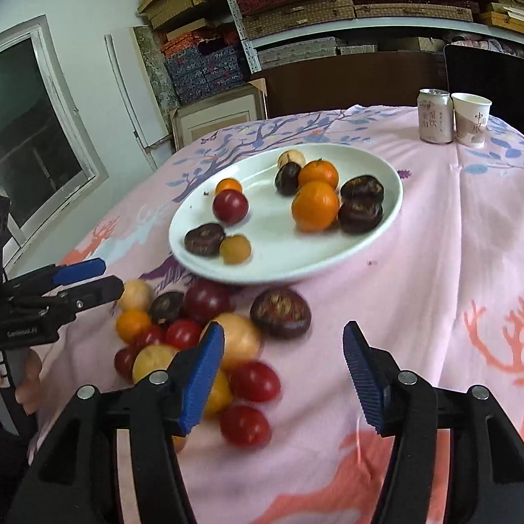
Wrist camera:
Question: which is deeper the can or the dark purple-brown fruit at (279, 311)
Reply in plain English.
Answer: Farther: the can

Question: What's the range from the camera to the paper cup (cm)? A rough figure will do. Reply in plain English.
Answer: 28 cm.

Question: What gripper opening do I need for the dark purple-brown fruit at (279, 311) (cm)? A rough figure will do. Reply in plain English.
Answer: Around 4 cm across.

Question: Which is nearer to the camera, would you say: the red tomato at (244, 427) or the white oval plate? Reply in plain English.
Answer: That would be the red tomato.

